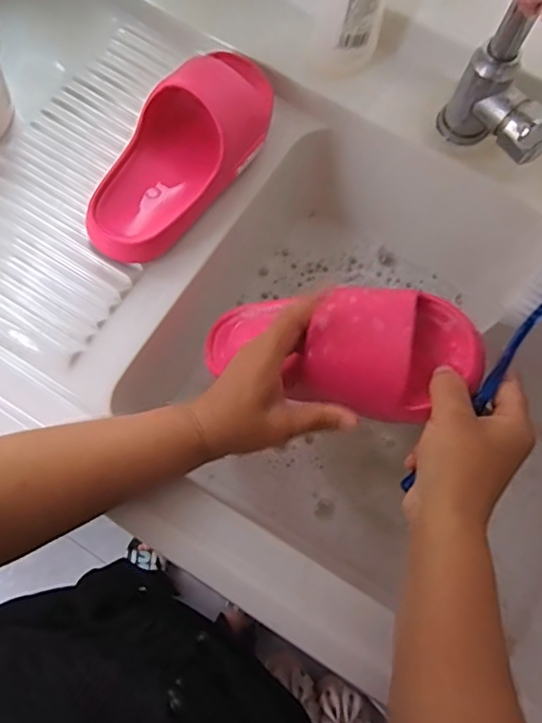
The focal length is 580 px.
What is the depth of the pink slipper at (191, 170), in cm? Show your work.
Edges: (259, 66), (95, 249)
Real size across the line of sight ≈ 22.1 cm
Apparent size = sqrt((259 - 95)^2 + (249 - 66)^2) = 246 px
Depth = focal length * real size / apparent size = 580 * 22.1 / 246 = 52.1 cm
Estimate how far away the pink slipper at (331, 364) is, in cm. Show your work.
Edges: (204, 341), (485, 364)
Real size across the line of sight ≈ 22.0 cm
Apparent size = sqrt((485 - 204)^2 + (364 - 341)^2) = 282 px
Depth = focal length * real size / apparent size = 580 * 22.0 / 282 = 45.2 cm
